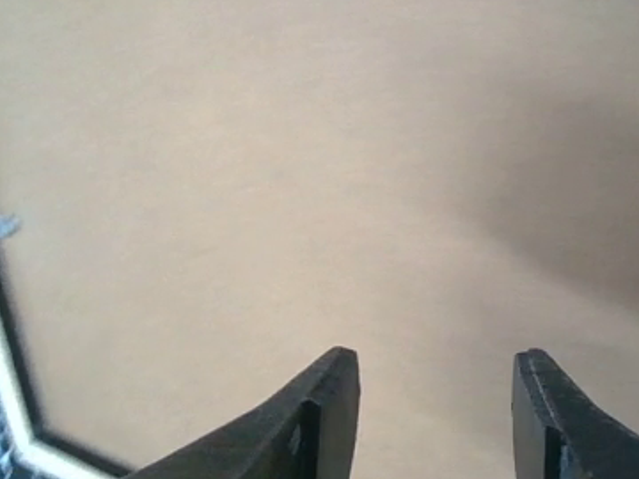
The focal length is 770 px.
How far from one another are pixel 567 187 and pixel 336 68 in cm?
6.6

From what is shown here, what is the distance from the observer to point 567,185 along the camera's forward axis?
166 millimetres

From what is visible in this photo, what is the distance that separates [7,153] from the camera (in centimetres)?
30.3

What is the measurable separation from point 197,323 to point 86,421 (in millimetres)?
104

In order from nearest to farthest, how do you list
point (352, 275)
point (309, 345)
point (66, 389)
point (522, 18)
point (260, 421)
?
point (260, 421), point (522, 18), point (352, 275), point (309, 345), point (66, 389)

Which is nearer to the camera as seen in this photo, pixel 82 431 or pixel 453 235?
pixel 453 235

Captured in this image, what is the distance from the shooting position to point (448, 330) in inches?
7.91

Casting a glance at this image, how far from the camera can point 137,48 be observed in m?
0.24

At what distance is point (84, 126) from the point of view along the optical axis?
268mm

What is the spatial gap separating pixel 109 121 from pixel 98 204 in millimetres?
33

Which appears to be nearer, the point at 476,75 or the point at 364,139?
the point at 476,75

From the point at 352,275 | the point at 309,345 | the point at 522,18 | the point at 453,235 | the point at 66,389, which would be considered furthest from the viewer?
the point at 66,389

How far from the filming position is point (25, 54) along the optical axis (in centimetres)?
27.4

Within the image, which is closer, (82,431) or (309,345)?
(309,345)

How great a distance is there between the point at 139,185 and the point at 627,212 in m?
0.16

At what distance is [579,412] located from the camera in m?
0.10

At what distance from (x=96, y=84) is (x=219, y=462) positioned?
19.0 cm

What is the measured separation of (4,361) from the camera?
0.35 meters

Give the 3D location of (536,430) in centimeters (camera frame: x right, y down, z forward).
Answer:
(2.9, 2.6, 10.0)

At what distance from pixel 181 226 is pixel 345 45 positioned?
0.299 ft

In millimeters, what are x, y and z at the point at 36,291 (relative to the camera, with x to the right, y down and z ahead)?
(-108, 21, 326)

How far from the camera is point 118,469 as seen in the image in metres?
0.34

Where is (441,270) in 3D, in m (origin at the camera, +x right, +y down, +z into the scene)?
(0.031, 0.008, 0.196)
